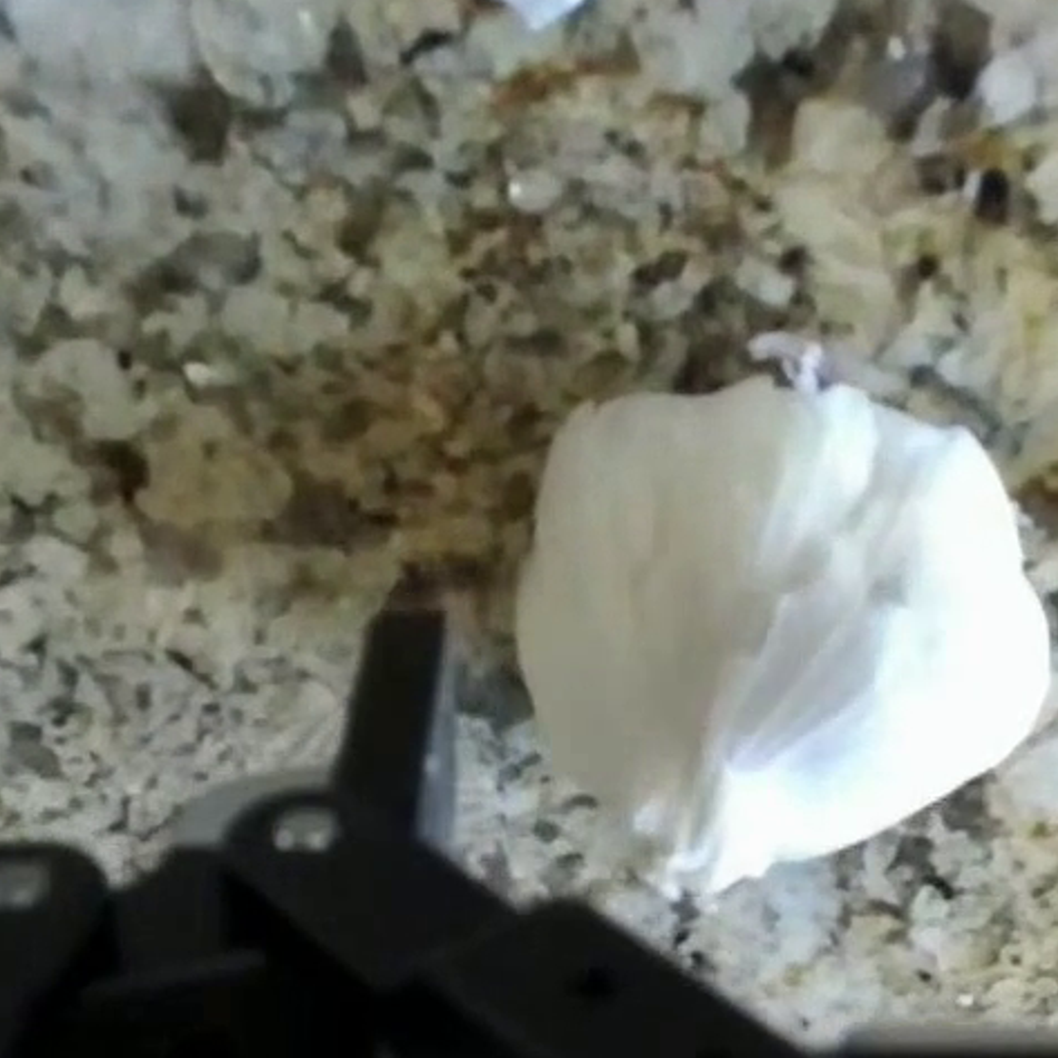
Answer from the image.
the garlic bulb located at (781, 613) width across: 6 cm.
